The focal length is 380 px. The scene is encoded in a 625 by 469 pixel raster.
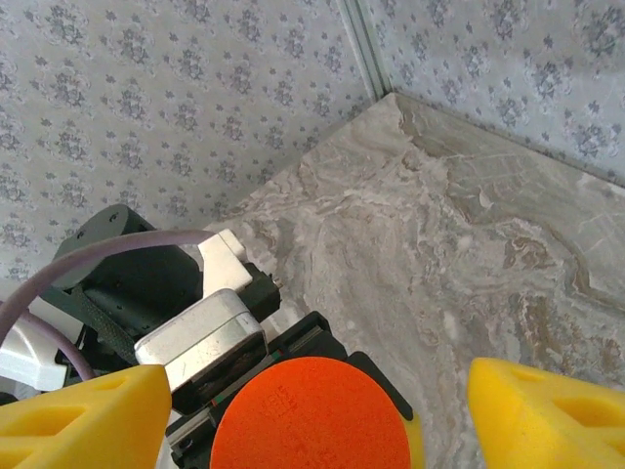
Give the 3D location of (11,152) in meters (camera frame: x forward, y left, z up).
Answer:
(0.572, 0.458, 0.124)

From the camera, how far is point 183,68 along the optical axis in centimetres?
61.9

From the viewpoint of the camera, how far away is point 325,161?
0.69m

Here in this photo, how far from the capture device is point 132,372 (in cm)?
8.5

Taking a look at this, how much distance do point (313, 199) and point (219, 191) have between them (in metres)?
0.23

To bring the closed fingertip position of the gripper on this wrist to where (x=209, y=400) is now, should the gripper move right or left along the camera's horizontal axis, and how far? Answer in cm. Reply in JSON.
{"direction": "left", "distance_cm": 4.3}

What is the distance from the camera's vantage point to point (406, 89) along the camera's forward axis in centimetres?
73.2

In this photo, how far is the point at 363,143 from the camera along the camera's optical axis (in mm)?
678

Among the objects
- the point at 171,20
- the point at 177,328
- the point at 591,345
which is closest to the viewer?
the point at 177,328

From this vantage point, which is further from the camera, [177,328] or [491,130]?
[491,130]

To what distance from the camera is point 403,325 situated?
431mm

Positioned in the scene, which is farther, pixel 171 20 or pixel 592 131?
pixel 171 20

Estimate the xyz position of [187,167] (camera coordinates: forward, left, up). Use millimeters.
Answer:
(708, 236, 125)

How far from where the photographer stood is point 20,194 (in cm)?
60.6

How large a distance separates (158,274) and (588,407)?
0.20 metres

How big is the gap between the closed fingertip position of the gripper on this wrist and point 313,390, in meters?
0.009

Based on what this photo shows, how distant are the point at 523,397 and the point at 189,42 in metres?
0.67

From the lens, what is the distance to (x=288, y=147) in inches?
30.78

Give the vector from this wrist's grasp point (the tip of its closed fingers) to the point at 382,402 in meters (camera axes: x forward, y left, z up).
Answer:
(0.006, -0.017, -0.008)

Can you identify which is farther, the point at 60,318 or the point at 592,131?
the point at 592,131

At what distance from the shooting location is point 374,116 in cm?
71.7

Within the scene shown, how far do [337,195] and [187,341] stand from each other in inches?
19.72

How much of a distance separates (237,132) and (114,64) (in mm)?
224

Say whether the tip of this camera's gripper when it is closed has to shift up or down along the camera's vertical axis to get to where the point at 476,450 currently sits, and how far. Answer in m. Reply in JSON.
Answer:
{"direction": "down", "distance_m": 0.154}

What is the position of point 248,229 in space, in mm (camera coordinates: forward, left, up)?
(656, 112, 10)

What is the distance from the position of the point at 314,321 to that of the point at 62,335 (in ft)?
0.53

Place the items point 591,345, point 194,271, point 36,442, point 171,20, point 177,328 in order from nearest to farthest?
point 36,442, point 177,328, point 194,271, point 591,345, point 171,20
